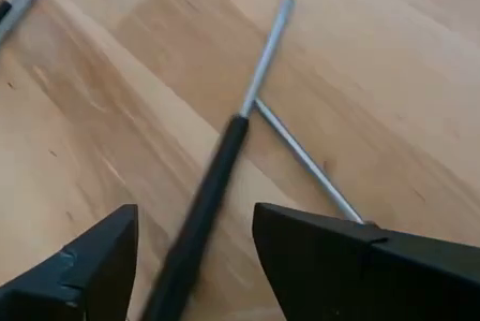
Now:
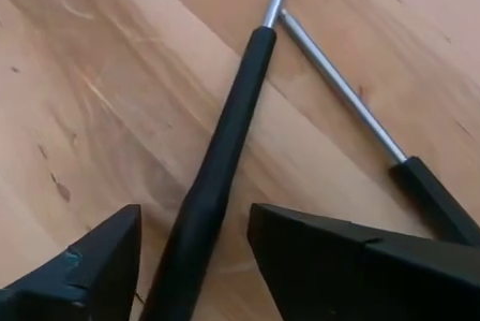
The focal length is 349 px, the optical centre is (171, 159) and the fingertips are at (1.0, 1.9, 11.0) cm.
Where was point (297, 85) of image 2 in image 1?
[271, 161]
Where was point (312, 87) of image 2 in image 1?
[284, 162]
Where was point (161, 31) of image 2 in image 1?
[163, 121]
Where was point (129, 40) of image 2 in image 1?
[138, 128]
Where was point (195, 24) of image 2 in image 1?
[190, 114]
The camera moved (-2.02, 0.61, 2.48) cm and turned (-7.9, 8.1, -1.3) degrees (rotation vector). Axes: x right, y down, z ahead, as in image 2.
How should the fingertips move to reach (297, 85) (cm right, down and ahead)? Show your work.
Same point in image 1: (271, 161)
Lens distortion: small
With the camera's turn undone = (271, 161) rotated by (7.9, -8.1, 1.3) degrees = (220, 115)
Disparity in x = 220 − 297 = -77 px
Pixels from centre = 220 − 171 = 49 px
Depth = (focal length × move right − pixels from centre × move ahead) ÷ disparity = (349 × (-2.02) − 49 × 2.48) ÷ (-77) = (-704.98 − 121.52) ÷ (-77) = -826.5 ÷ (-77) = 10.7 cm
Right of the camera = (x − centre x) × depth ÷ focal length = (297 − 171) × 10.7 ÷ 349 = 3.9 cm
Down from the camera = (y − centre y) × depth ÷ focal length = (85 − 159) × 10.7 ÷ 349 = -2.3 cm
From the fingertips = (right, down, depth) − fingertips = (3.9, -2.3, 10.7) − (1.0, 1.9, 11.0) = (2.9, -4.2, -0.3) cm
Would the fingertips close on that exact spot? no
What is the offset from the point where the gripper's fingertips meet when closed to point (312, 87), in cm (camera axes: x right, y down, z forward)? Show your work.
Same point in image 1: (284, 162)
Lens distortion: small
With the camera's turn undone = (284, 162) rotated by (7.9, -8.1, 1.3) degrees = (233, 116)
Disparity in x = 233 − 312 = -79 px
Pixels from centre = 233 − 171 = 62 px
Depth = (focal length × move right − pixels from centre × move ahead) ÷ disparity = (349 × (-2.02) − 62 × 2.48) ÷ (-79) = (-704.98 − 153.76) ÷ (-79) = -858.74 ÷ (-79) = 10.9 cm
Right of the camera = (x − centre x) × depth ÷ focal length = (312 − 171) × 10.9 ÷ 349 = 4.4 cm
Down from the camera = (y − centre y) × depth ÷ focal length = (87 − 159) × 10.9 ÷ 349 = -2.2 cm
From the fingertips = (right, down, depth) − fingertips = (4.4, -2.2, 10.9) − (1.0, 1.9, 11.0) = (3.4, -4.1, -0.1) cm
Would the fingertips close on that exact spot? no
